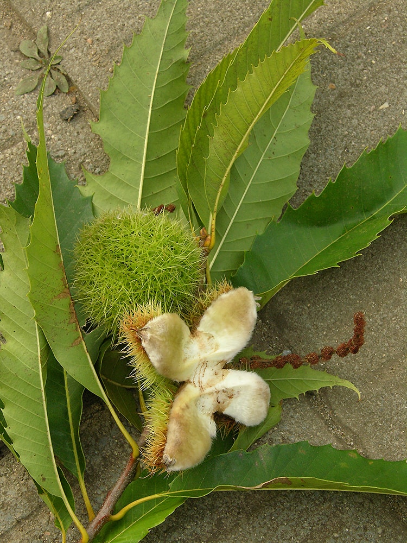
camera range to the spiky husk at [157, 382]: 400 mm
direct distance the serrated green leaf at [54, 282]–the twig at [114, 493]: 113 mm
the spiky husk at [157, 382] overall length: 89 mm
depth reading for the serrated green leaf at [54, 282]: 397 mm
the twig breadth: 6 mm
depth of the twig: 422 mm
